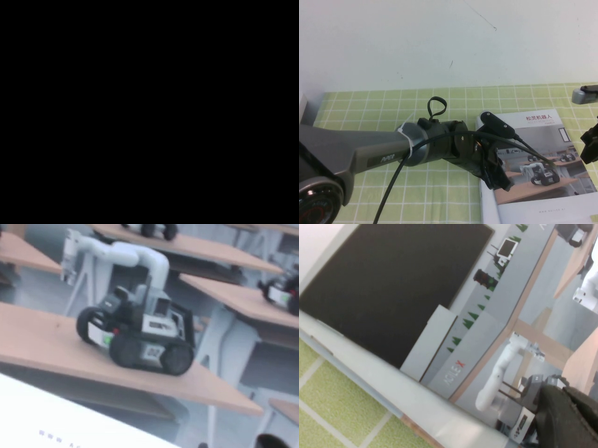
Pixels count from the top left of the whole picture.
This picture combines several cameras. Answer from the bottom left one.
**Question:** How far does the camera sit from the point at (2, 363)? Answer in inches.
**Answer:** Around 8.9 in.

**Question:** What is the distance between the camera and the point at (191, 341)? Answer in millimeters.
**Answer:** 195 mm, roughly.

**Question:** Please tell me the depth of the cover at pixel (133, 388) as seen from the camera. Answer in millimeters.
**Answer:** Roughly 208 mm from the viewpoint.

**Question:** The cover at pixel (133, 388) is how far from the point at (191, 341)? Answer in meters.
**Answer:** My estimate is 0.042 m.

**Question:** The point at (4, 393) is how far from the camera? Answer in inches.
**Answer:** About 9.1 in from the camera.

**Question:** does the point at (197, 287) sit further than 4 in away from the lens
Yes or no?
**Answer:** yes

